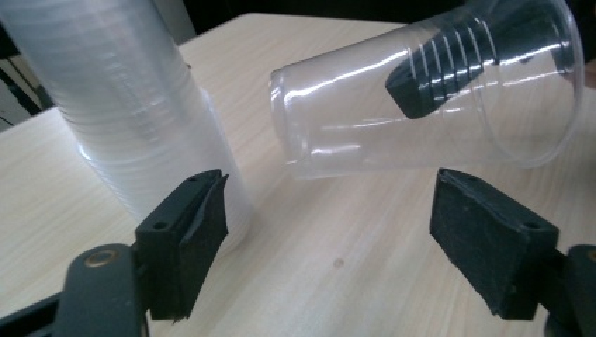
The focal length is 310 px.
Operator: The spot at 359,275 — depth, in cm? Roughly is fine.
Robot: Roughly 18 cm from the viewpoint.
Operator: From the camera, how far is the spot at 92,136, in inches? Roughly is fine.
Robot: The spot at 92,136 sits about 5 in away.
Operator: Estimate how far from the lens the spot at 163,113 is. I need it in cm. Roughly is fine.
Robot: 14 cm.
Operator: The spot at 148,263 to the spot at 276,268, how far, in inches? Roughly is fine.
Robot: ~5 in
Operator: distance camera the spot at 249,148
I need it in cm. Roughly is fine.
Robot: The camera is 29 cm from the spot at 249,148.
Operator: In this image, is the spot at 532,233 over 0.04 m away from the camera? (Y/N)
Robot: Y.
